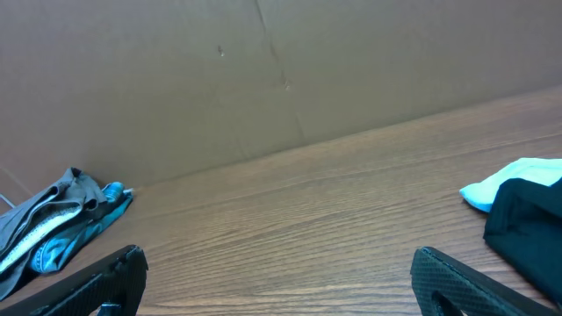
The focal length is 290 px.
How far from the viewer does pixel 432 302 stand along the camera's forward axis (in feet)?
0.274

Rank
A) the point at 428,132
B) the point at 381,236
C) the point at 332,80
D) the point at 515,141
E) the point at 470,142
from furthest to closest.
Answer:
the point at 332,80
the point at 428,132
the point at 470,142
the point at 515,141
the point at 381,236

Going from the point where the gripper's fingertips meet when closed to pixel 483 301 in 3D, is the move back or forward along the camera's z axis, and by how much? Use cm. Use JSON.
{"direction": "back", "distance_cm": 3.2}

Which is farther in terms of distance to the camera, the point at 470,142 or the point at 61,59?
the point at 61,59

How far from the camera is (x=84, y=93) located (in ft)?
2.137

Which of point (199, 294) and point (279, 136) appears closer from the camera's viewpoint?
point (199, 294)

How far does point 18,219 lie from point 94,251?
14.2 centimetres

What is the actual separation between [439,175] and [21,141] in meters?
0.963

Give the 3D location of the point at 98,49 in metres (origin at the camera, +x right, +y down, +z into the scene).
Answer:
(-0.381, -0.228, 0.598)

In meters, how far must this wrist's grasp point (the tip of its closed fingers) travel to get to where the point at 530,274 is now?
0.259

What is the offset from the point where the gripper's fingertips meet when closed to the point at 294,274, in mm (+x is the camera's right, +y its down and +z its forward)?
(19, 102, 236)

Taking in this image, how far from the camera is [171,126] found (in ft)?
2.193

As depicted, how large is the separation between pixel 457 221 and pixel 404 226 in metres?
0.057

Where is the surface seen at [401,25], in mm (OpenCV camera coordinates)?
(227, -243, 520)

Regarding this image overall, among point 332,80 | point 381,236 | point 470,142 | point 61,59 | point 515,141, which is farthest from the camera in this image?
point 61,59

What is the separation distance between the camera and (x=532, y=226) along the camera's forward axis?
258 millimetres

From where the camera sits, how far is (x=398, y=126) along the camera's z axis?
1.904 ft

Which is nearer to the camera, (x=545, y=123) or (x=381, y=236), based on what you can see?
(x=381, y=236)

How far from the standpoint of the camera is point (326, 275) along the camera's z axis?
12.38 inches

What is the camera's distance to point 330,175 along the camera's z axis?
498 millimetres

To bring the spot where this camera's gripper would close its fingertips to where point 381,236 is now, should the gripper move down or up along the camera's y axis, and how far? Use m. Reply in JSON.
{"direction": "down", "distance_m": 0.060}

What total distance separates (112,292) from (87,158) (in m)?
0.807

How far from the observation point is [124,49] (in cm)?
59.3

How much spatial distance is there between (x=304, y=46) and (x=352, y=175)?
0.878ft

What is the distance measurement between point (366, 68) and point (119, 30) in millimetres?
505

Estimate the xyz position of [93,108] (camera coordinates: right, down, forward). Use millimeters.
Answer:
(-436, -115, 667)

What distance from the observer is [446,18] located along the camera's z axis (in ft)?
1.665
